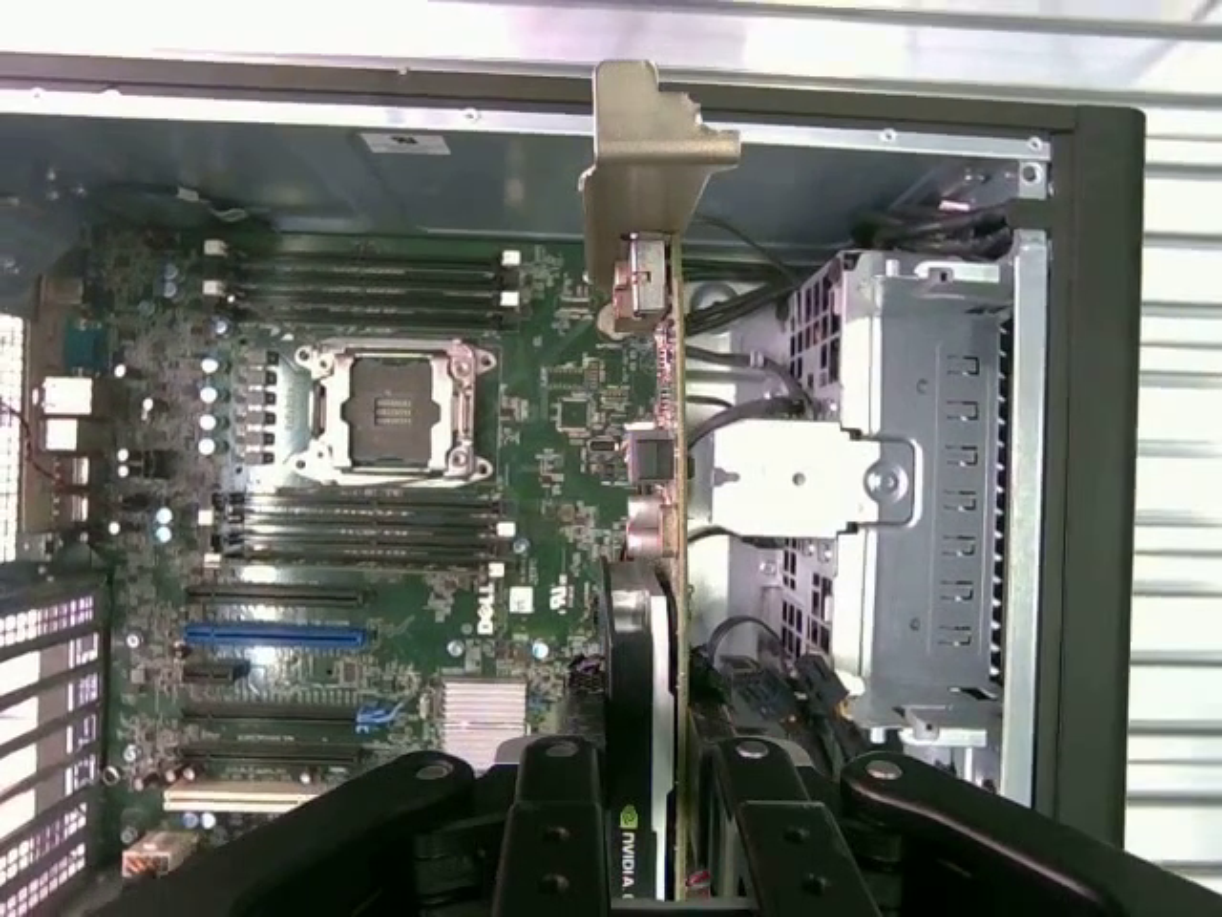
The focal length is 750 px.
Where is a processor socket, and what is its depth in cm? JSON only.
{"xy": [392, 396], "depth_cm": 38.5}
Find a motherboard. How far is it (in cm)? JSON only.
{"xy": [367, 491], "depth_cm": 38.5}
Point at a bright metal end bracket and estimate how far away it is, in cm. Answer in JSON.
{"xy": [655, 153], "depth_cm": 12.9}
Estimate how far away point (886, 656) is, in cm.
31.4
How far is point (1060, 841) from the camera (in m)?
0.09
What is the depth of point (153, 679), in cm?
38.3
